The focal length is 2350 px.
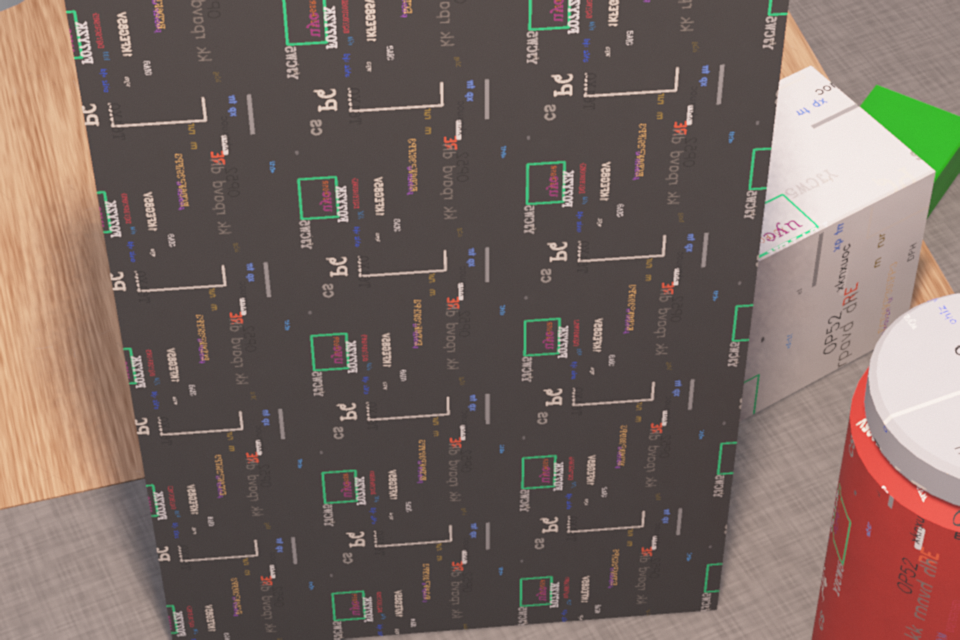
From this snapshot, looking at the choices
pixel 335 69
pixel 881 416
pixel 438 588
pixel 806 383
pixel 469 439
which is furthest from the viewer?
pixel 806 383

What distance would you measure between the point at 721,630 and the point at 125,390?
0.774 ft

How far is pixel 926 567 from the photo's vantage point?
0.664m

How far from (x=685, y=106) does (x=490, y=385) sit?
118 millimetres

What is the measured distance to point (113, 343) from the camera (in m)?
0.874

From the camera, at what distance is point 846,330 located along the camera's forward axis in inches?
33.42

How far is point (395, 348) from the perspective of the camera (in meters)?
0.680

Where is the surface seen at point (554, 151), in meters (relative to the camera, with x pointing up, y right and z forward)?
(0.045, 0.020, 0.629)

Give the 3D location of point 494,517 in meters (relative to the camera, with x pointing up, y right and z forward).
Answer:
(-0.062, 0.005, 0.742)

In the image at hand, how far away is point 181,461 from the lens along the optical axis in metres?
0.708

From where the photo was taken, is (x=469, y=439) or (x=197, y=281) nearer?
(x=197, y=281)

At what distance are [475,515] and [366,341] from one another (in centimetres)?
9.0

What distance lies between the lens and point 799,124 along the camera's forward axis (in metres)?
0.831

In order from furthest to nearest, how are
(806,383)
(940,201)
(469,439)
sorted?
(940,201), (806,383), (469,439)

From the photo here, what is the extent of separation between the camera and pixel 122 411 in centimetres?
85.1

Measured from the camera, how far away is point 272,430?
70.2 centimetres

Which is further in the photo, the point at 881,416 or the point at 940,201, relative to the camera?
the point at 940,201

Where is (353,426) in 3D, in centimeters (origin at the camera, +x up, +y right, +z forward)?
(-3.2, -3.8, 70.4)

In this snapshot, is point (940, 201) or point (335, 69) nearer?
point (335, 69)

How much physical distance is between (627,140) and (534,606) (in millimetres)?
208

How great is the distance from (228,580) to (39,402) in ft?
0.457

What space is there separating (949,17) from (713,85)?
0.416 m

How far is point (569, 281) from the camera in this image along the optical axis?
26.24 inches
